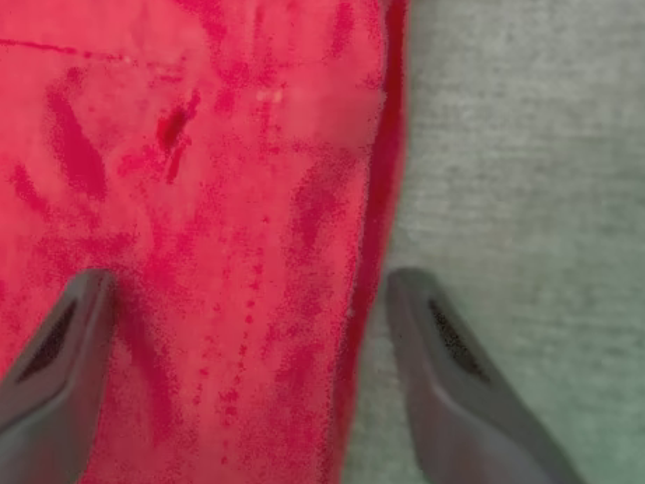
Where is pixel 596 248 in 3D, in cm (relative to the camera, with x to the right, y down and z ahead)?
(3.6, 0.1, 9.5)

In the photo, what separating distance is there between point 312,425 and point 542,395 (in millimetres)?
32

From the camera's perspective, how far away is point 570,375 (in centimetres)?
9.6

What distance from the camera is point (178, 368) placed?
102mm

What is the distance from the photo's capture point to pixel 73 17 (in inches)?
4.13

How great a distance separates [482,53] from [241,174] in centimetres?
3.7

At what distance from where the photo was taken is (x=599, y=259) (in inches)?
3.75

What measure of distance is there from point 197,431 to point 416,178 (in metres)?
0.05

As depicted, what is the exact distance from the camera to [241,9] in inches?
3.84

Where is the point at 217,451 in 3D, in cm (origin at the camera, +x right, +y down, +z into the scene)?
(-1.6, 3.2, 10.2)

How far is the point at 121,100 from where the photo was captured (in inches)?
4.11

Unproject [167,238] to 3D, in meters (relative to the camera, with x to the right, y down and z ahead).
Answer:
(-0.024, -0.001, 0.102)

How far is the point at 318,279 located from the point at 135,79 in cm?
4.2

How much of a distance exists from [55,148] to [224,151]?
3.0 centimetres

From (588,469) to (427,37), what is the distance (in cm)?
6.3

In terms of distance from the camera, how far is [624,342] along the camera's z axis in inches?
3.73

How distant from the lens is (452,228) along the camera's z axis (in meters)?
0.10

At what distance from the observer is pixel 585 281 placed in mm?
95
